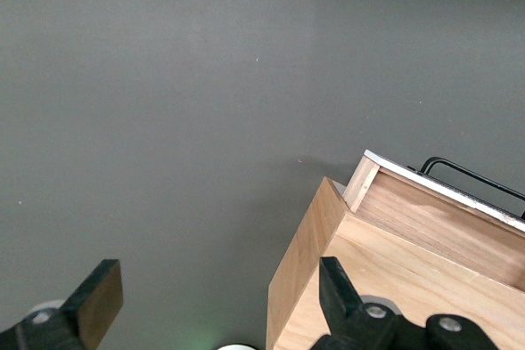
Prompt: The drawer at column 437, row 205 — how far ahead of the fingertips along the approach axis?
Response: 32.0 centimetres.

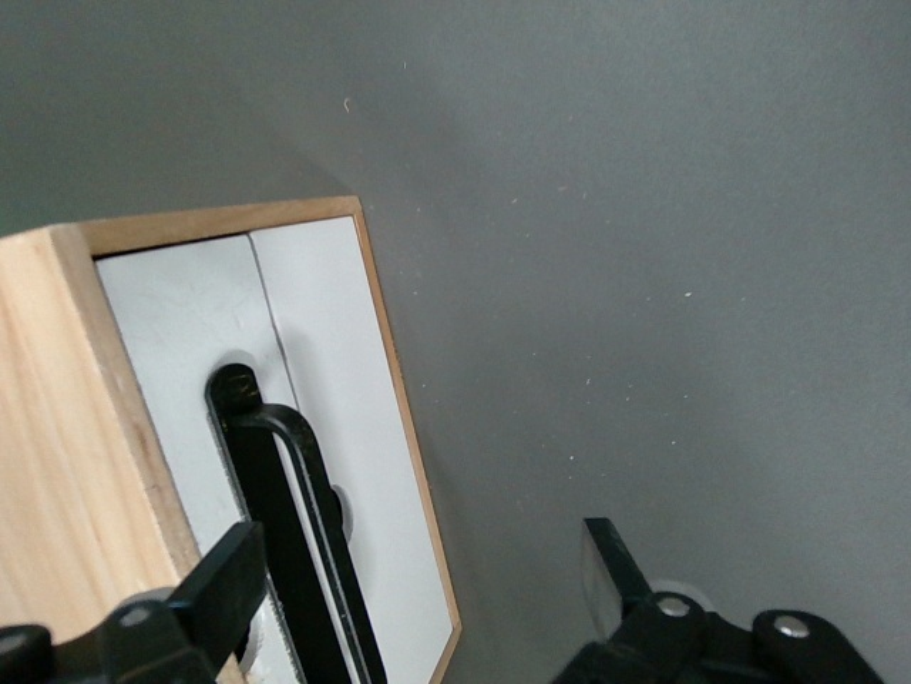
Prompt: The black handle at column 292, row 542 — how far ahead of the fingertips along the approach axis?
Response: 8.7 centimetres.

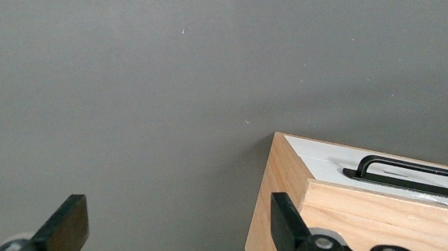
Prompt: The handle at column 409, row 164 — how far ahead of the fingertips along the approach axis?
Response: 26.0 centimetres.

